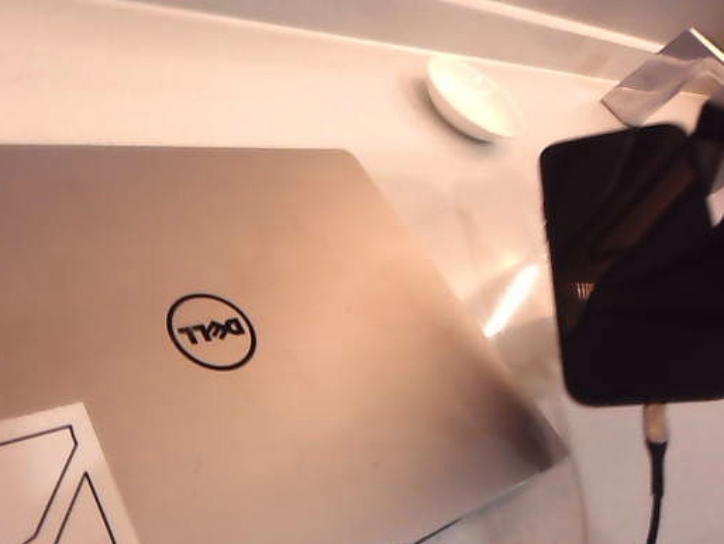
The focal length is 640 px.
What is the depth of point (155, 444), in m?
0.231
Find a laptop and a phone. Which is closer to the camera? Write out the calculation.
Laptop: pixel (300, 408), depth ≈ 26.9 cm
Phone: pixel (635, 245), depth ≈ 32.6 cm
Depths: 26.9 < 32.6
Answer: laptop
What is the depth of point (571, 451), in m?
0.365
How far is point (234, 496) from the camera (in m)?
0.232
